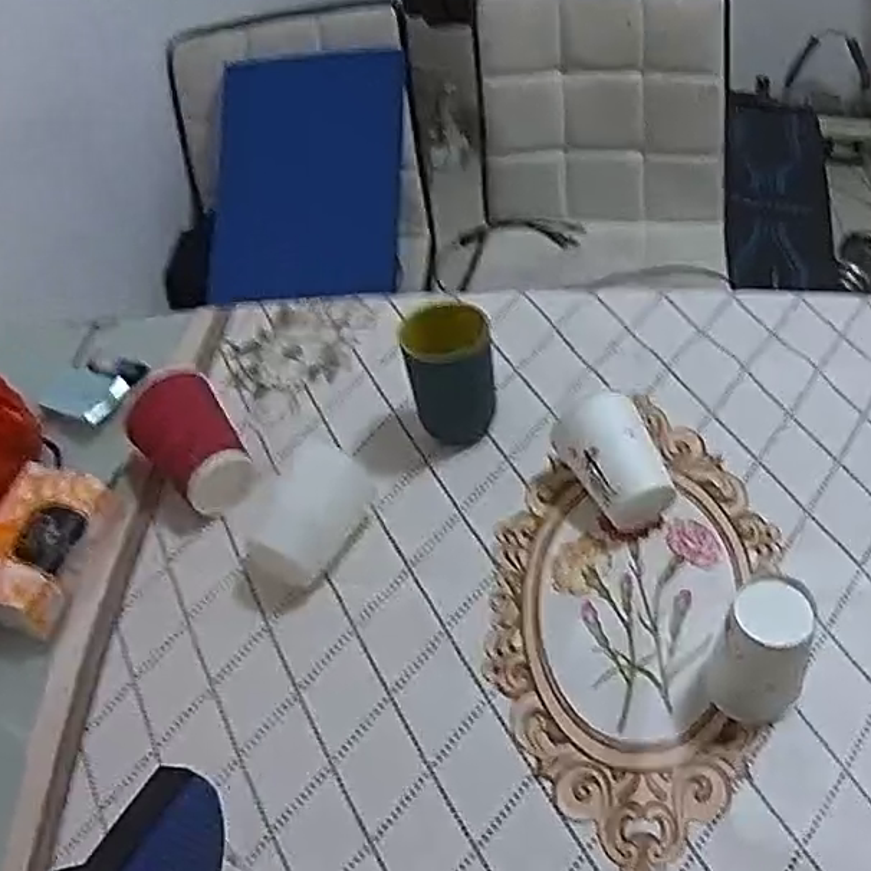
With respect to the white paper cup at pixel (x=762, y=648), the red cup at pixel (x=187, y=437) is positioned to the left in the frame.
Considering only the image's vertical axis, the way the white paper cup at pixel (x=762, y=648) lies from the dark green cup at pixel (x=449, y=370) is down.
Sliding the red cup at pixel (x=187, y=437) over to the white paper cup at pixel (x=762, y=648) would move it in the image in this vertical direction: down.
direction to move the dark green cup at pixel (x=449, y=370) to reach the red cup at pixel (x=187, y=437), left or right: left
